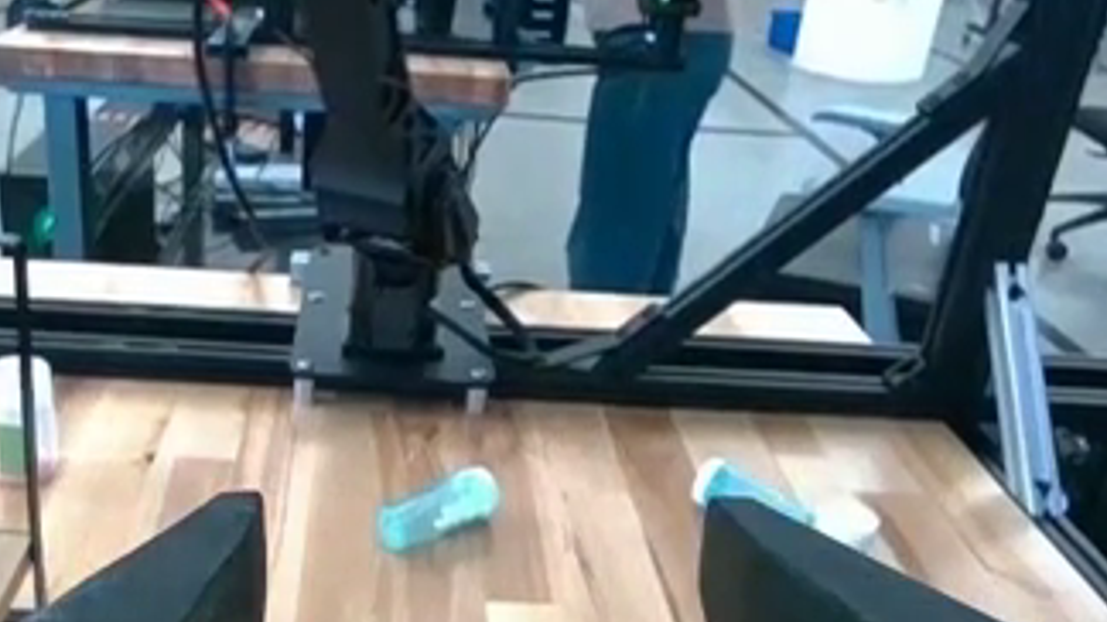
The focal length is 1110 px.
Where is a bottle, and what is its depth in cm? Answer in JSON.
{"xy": [421, 517], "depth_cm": 55.5}
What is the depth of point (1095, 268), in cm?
333.9
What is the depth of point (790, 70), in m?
4.653
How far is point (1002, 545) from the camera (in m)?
0.588
